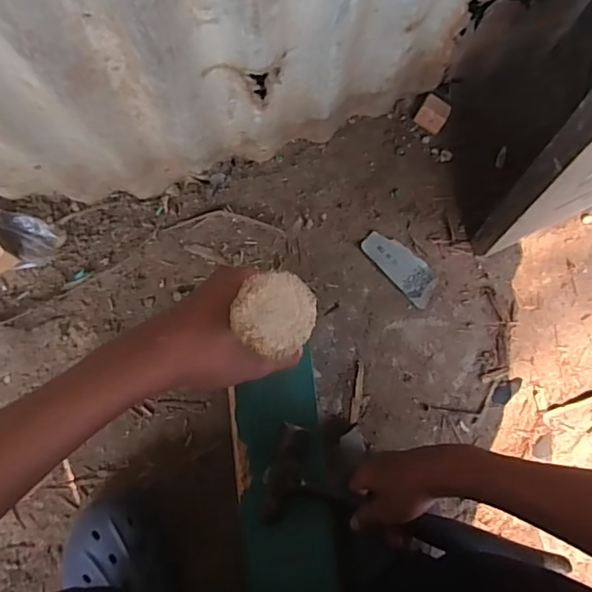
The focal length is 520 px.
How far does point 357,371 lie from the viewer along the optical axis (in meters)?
0.626

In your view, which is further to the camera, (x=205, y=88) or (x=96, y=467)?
(x=96, y=467)

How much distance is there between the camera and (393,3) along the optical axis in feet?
1.504

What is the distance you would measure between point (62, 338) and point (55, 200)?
17.3 cm

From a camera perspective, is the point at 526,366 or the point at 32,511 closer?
the point at 32,511

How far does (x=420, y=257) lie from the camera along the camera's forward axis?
65.3 centimetres

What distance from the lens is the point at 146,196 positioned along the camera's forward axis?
649 millimetres

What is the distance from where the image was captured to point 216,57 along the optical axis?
44.3cm

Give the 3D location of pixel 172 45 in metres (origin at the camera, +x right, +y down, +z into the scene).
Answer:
(-0.092, -0.186, 0.389)

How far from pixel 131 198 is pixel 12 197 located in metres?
0.139

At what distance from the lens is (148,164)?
0.588 meters

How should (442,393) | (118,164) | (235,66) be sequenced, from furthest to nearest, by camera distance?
(442,393) → (118,164) → (235,66)

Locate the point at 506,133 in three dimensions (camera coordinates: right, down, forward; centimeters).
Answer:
(27.4, -21.1, 68.3)

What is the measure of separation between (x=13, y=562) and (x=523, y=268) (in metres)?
0.684

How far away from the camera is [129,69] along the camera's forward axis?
0.418 m

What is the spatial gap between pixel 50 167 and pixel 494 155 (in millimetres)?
532

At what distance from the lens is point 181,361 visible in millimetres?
324

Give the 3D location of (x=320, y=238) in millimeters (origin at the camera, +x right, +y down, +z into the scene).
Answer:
(30, -70, 645)

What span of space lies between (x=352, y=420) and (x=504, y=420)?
188 millimetres

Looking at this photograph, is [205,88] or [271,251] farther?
[271,251]

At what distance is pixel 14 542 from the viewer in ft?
1.861

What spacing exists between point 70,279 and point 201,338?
1.228 feet

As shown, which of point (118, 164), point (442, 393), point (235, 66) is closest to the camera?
point (235, 66)
